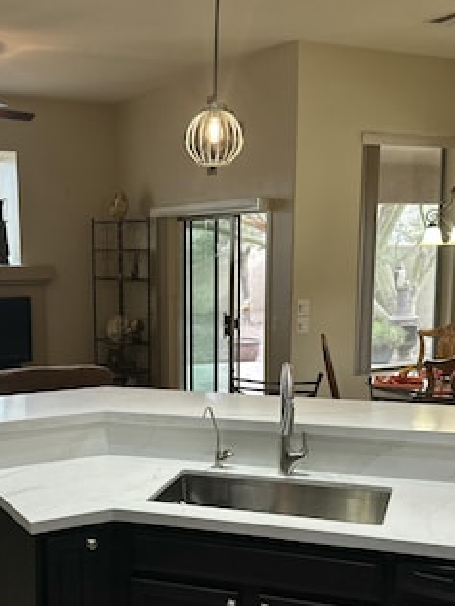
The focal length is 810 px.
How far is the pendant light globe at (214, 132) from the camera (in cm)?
370.5
